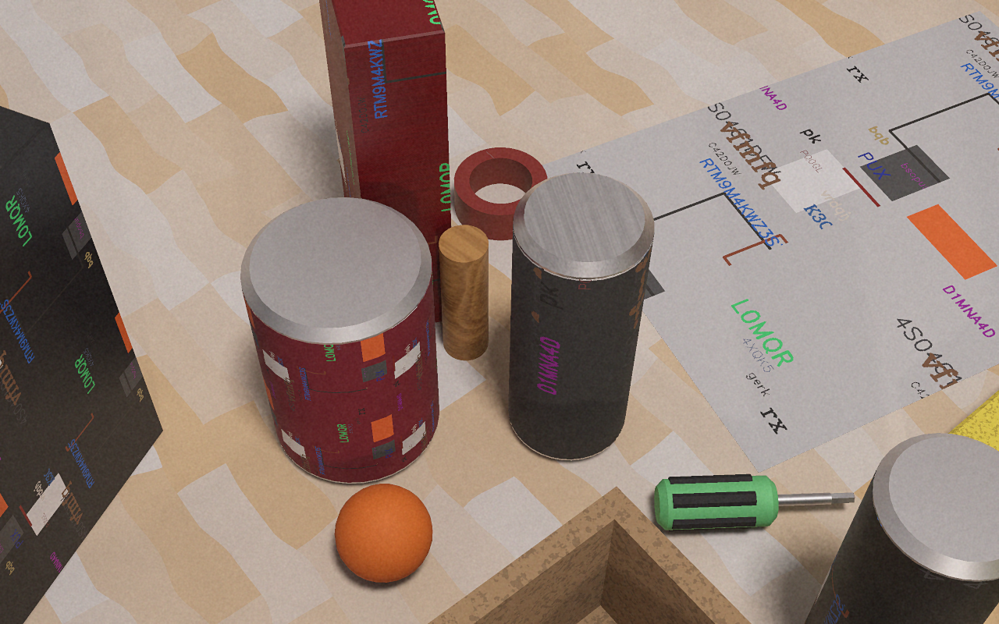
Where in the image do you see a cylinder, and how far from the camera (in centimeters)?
(464, 291), 55.4 centimeters

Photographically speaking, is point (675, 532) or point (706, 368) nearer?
point (675, 532)

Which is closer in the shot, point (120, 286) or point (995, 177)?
point (120, 286)

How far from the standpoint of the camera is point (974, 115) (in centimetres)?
70.1

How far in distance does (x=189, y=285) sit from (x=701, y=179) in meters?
0.269

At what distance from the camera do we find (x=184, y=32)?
0.739 metres

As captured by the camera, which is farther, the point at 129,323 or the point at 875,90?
the point at 875,90

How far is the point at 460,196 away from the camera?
0.634 metres

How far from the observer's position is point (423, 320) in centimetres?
49.3

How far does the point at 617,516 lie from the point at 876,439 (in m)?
0.168

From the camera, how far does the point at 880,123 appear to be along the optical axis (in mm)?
696

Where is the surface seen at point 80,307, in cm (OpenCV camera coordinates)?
(-15.7, -0.2, 47.4)

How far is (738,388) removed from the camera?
0.586m

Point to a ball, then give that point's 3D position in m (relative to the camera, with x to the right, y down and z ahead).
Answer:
[383, 533], at (-0.045, 0.087, 0.497)

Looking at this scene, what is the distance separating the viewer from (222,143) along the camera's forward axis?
0.682m

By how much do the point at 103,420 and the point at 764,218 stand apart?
0.340 metres

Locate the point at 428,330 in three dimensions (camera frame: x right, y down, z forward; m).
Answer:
(-0.028, 0.007, 0.505)

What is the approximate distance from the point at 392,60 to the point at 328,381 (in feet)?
0.408

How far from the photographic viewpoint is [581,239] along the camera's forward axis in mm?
464
